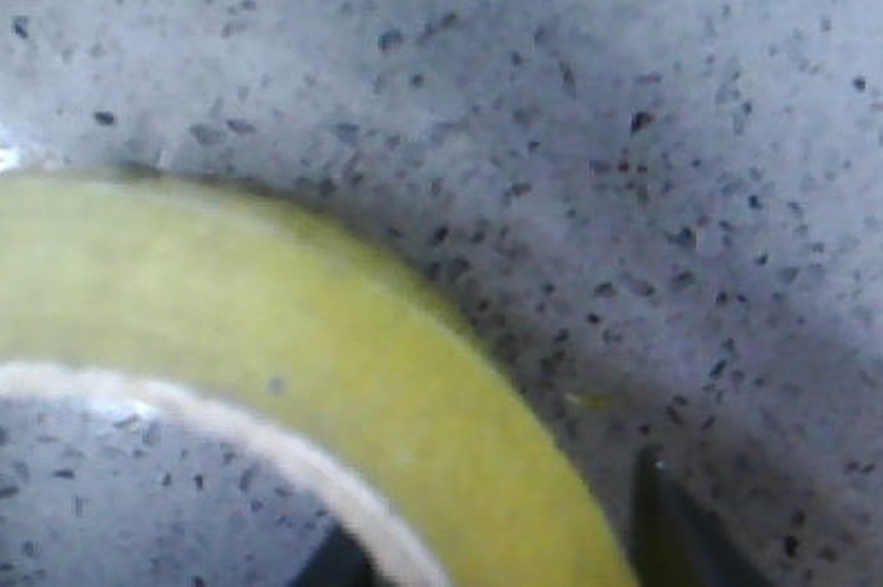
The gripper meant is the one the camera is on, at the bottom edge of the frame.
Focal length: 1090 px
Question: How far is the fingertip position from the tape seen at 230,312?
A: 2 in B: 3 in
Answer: A

